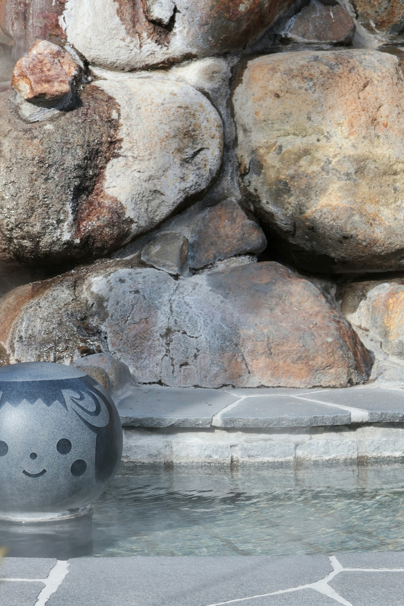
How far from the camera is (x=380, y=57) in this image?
5.65 meters

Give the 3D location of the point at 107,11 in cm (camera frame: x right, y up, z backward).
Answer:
(-53, 164, -557)

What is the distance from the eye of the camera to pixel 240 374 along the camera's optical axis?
4.88 meters

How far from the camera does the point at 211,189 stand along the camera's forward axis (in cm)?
560

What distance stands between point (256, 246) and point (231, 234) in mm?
176

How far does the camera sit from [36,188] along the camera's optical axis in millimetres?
5065

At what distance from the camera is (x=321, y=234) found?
549 centimetres

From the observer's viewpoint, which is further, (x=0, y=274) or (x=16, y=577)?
(x=0, y=274)

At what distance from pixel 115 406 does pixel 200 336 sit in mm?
1543

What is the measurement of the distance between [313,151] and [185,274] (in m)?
0.98

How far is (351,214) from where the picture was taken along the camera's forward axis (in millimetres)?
5423

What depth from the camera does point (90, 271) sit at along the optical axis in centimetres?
529

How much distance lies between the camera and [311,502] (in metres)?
3.53

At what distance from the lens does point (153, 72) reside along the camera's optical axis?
568 cm

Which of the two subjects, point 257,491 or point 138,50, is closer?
point 257,491

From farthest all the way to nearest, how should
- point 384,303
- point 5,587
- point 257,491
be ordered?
point 384,303
point 257,491
point 5,587

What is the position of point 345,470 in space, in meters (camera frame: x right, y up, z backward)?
(0.60, -0.70, -4.03)

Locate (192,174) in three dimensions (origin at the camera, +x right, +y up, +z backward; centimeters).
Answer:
(-5, 71, -541)

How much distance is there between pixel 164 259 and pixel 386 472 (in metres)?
1.88

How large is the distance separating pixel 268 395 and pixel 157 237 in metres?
1.31

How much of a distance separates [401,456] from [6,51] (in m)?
4.02

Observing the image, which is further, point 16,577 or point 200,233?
point 200,233

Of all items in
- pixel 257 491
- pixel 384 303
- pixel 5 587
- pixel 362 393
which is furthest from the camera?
pixel 384 303
